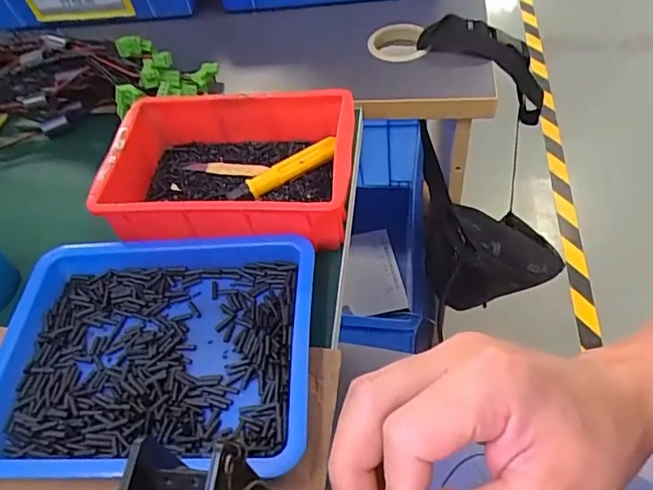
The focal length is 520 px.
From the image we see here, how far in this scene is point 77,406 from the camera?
343 millimetres

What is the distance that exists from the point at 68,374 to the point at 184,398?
0.294 feet

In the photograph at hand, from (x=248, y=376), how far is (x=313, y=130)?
0.228 meters

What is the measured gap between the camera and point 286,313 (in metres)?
0.368

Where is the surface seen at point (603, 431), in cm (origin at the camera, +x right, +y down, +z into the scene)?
(10.8, 7.3, 20.3)

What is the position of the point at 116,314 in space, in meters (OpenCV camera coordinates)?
(-0.157, 0.052, 0.389)

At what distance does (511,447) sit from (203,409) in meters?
0.206

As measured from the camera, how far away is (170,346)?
0.366m

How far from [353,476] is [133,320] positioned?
239 mm

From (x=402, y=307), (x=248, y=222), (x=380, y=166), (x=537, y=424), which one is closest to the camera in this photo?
(x=537, y=424)

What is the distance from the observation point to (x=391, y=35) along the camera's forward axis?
0.594 m

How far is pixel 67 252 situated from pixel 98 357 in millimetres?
91

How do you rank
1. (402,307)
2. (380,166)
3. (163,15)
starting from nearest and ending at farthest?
(163,15), (402,307), (380,166)

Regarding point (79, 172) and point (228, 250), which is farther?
point (79, 172)

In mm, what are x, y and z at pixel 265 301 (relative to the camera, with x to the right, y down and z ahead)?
(-45, 42, 384)

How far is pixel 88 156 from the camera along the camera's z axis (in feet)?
1.721

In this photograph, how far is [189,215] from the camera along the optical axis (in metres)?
0.386

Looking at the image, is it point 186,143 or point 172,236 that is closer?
point 172,236

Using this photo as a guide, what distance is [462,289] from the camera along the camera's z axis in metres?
0.673

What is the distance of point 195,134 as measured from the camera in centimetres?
47.9

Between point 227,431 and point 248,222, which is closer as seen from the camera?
point 227,431

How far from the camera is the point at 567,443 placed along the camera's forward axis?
0.638 feet
